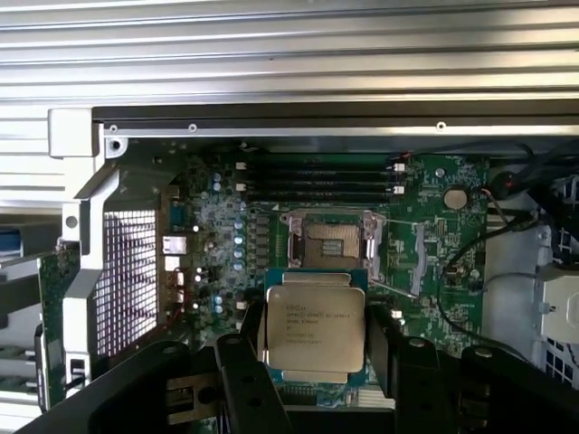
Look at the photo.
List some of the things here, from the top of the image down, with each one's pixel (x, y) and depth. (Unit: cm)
- black cable: [524, 146]; 24.2 cm
- black cable: [547, 176]; 32.3 cm
- green circuit board: [441, 207]; 33.5 cm
- green motherboard: [246, 218]; 35.9 cm
- black cable: [518, 223]; 28.5 cm
- metal CPU socket: [320, 238]; 34.5 cm
- green circuit board: [58, 269]; 33.5 cm
- metal CPU socket: [311, 327]; 14.0 cm

